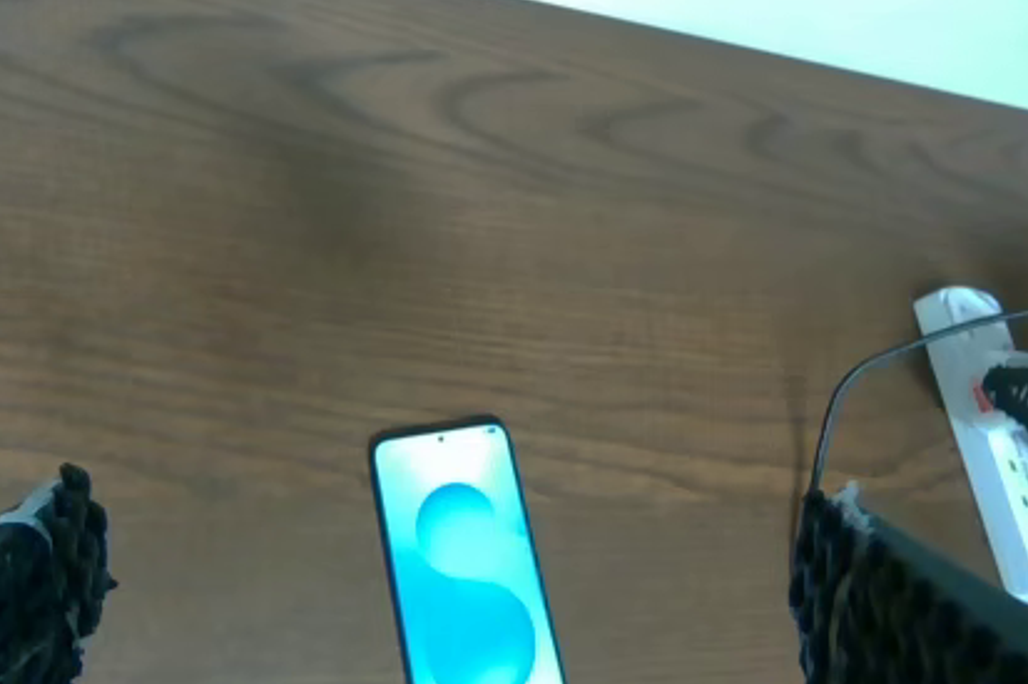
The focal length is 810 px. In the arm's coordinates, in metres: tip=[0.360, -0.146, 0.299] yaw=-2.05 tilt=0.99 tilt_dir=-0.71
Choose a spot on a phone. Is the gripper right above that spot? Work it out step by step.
Phone: at (481, 655)
Spot straight below the gripper: (215, 649)
Gap right in the image ≈ 0.121 m
Gap up in the image ≈ 0.000 m
Image right, in the arm's axes = (cos(yaw), sin(yaw)) = (cos(-2.05), sin(-2.05)) = (-0.461, -0.887)
Image up, in the arm's axes = (-sin(yaw), cos(yaw)) = (0.887, -0.461)
Move = gap right × image right + gap up × image up = 0.121 × (-0.461, -0.887) + 0.000 × (0.887, -0.461) = (-0.056, -0.107) m
New position = tip + move = (0.360, -0.146) + (-0.056, -0.107) = (0.304, -0.253) m
Distance to move = √((-0.056)² + (-0.107)²) = 0.121 m
Lined up (within 0.02 m)? 0.121 ≥ 0.02, so no
